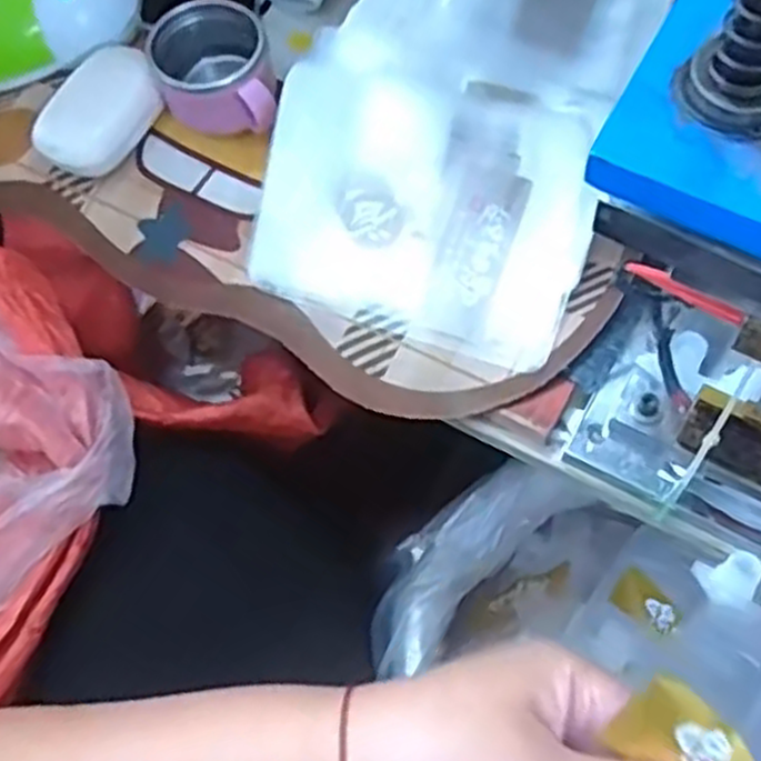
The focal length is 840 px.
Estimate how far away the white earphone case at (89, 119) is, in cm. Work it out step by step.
Endpoints: (143, 52), (53, 165)
Physical size ~ 8.9 cm
Size in the image = sqrt((143 - 53)**2 + (165 - 52)**2) = 144 px
Depth = focal length * physical size / size in the image = 840 * 8.9 / 144 = 51.9 cm
